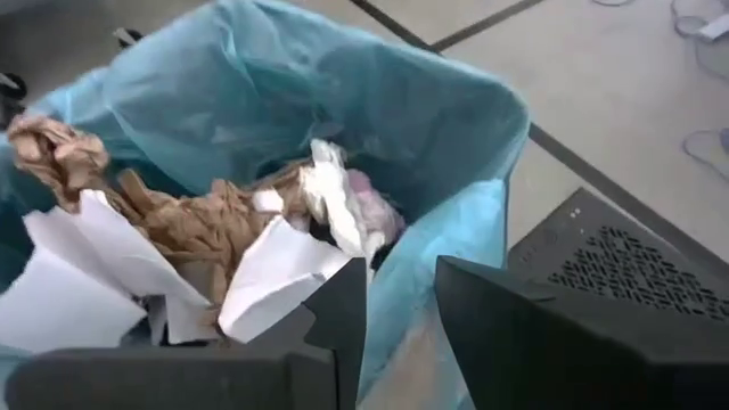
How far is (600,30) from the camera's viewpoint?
1769 millimetres

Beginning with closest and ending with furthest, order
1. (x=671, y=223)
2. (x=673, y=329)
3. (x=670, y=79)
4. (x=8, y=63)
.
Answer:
(x=673, y=329), (x=671, y=223), (x=670, y=79), (x=8, y=63)

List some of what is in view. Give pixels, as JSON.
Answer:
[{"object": "blue bag", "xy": [341, 103]}, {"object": "trash", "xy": [205, 238]}]

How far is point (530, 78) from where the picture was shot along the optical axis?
1.634m

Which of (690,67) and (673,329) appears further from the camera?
(690,67)

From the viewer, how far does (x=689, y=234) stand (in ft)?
3.872

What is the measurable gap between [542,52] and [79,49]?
2.428 meters

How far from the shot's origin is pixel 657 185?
1.287 meters

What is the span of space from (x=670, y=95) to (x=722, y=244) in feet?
2.282

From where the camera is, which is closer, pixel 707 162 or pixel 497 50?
pixel 707 162

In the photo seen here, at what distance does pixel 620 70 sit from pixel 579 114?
1.184 ft

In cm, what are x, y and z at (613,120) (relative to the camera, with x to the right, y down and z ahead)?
(99.5, -35.2, 146.1)

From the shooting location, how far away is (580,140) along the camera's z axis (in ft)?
4.660

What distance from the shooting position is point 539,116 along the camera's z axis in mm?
1504

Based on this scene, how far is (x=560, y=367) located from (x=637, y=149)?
166.9 centimetres

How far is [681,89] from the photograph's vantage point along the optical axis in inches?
59.68

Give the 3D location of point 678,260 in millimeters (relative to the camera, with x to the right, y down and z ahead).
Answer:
(462, 77, 537)

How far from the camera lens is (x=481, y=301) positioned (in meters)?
0.080
